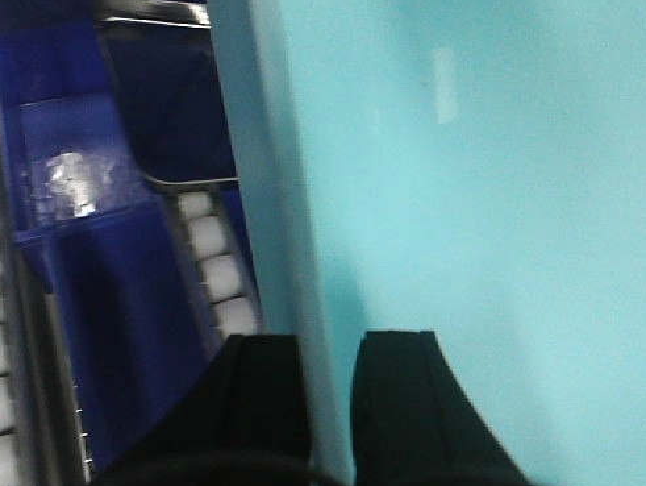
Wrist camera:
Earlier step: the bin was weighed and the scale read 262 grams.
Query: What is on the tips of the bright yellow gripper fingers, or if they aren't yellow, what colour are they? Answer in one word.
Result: Black
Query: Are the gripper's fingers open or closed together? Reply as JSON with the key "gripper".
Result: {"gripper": "open"}
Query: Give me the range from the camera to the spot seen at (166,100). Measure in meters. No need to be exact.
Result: 0.49
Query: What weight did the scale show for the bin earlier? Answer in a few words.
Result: 262 grams
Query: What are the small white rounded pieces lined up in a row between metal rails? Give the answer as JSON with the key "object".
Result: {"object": "rollers"}
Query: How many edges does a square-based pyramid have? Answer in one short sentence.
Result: A square-based pyramid has eight edges.
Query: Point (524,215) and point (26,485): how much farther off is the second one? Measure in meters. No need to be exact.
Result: 0.16
